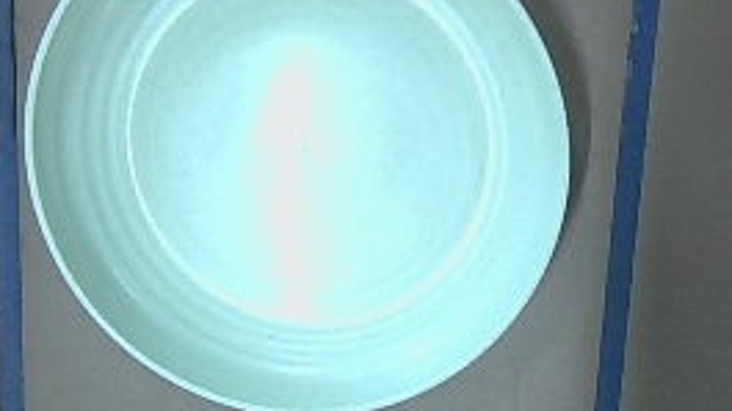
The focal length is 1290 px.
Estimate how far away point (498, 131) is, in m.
0.475
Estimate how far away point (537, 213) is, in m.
0.476
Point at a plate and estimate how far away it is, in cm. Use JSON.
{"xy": [296, 128], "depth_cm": 48.2}
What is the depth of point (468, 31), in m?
0.466
